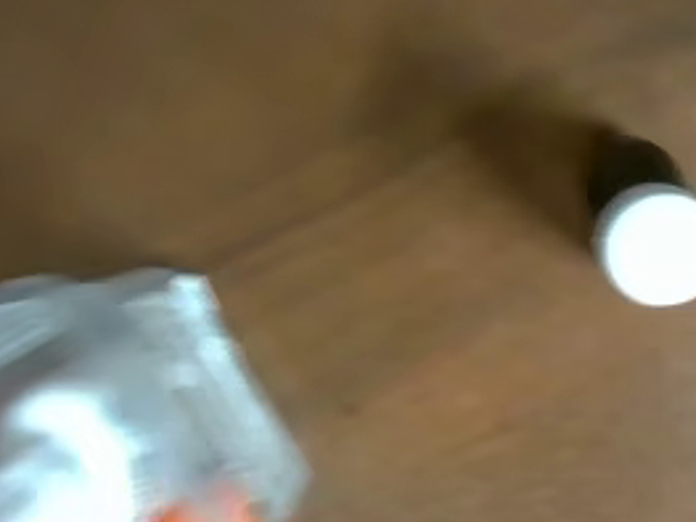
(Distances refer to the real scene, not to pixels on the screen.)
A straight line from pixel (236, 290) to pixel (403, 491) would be 10.6 centimeters long.
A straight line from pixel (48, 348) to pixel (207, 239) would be 8.4 centimeters long.
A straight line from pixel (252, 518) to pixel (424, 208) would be 12.8 centimeters long.
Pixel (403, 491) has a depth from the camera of 35.5 centimeters.
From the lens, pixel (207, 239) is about 35.5 centimeters away.
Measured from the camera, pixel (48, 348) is 37.8 centimeters away.
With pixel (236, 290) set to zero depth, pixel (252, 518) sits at -6.4 centimeters.
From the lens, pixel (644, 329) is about 32.0 centimeters away.
